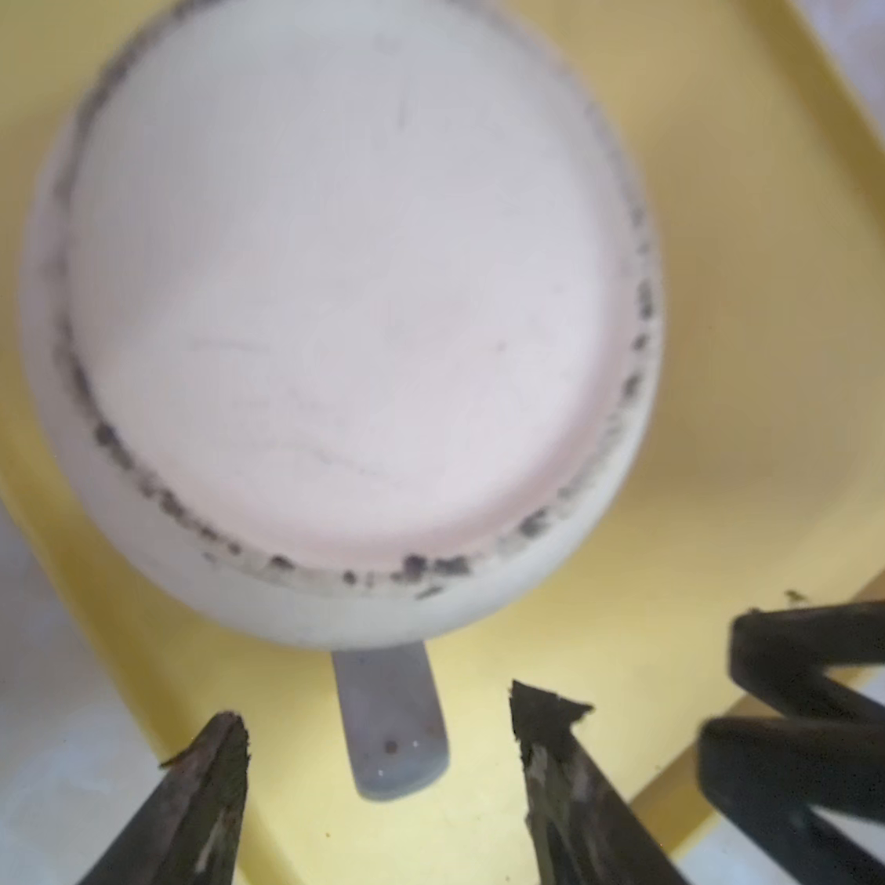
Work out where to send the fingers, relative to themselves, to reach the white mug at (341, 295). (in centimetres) 0.3 cm to the left, 7.5 cm up and 0.1 cm back
